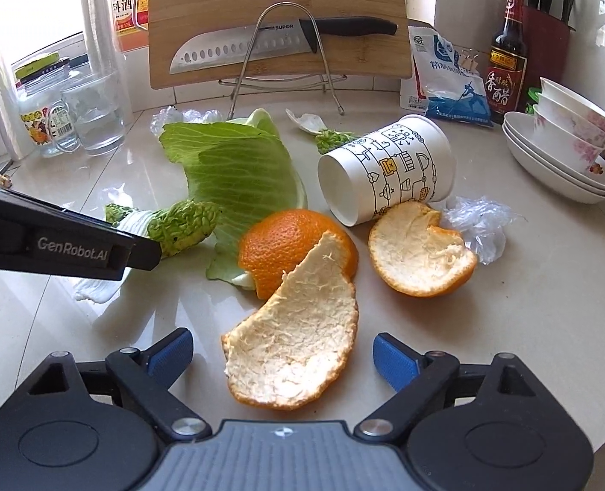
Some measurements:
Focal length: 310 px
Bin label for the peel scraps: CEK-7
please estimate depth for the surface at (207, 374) 145 mm
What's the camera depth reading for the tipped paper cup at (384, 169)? 194 mm
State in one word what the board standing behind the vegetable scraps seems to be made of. wood
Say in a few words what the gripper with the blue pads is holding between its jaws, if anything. nothing is held
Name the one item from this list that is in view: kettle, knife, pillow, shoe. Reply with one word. knife
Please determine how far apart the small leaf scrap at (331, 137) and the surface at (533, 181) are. 251 mm
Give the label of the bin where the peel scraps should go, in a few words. CEK-7
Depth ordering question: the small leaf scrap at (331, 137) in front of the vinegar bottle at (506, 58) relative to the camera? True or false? true
